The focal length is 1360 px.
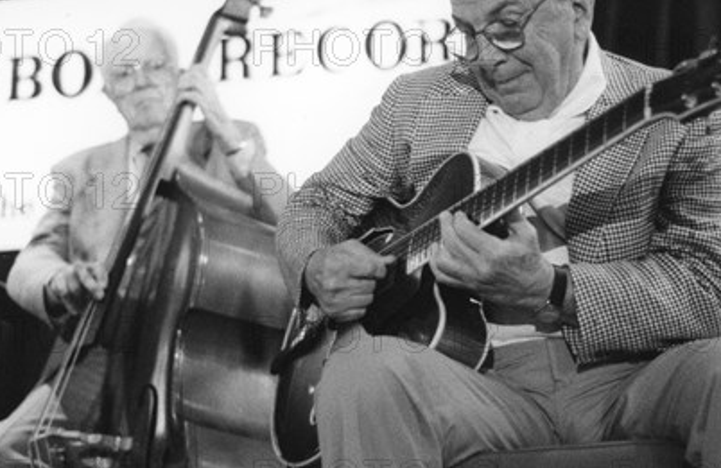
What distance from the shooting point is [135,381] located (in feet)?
10.1

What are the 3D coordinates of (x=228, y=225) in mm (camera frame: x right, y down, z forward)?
(-308, -21, 3191)

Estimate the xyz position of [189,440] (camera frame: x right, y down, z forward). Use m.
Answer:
(-0.37, 0.44, 2.92)

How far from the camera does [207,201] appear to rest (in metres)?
3.63

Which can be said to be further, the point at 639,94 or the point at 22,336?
the point at 22,336

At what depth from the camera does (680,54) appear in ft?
12.4

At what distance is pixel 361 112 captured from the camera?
154 inches

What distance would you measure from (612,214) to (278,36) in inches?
74.4

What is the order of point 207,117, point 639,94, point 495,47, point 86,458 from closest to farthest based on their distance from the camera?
1. point 639,94
2. point 495,47
3. point 86,458
4. point 207,117

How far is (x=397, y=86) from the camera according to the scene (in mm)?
2652

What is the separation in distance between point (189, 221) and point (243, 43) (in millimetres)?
1003

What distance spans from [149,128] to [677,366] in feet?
7.64

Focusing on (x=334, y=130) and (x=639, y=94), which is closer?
(x=639, y=94)

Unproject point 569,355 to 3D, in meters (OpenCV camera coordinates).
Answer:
(0.35, 0.21, 2.28)

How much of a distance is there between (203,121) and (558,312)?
6.07 feet

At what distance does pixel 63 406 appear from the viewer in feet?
10.6

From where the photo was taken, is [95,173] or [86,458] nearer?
[86,458]

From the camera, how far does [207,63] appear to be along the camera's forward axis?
362 cm

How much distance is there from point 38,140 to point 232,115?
0.66 metres

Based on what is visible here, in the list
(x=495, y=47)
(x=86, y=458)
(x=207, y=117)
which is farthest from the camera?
(x=207, y=117)

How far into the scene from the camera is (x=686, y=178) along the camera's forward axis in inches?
88.8

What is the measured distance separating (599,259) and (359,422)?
1.84ft

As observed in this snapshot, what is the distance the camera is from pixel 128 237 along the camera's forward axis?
3.26 m
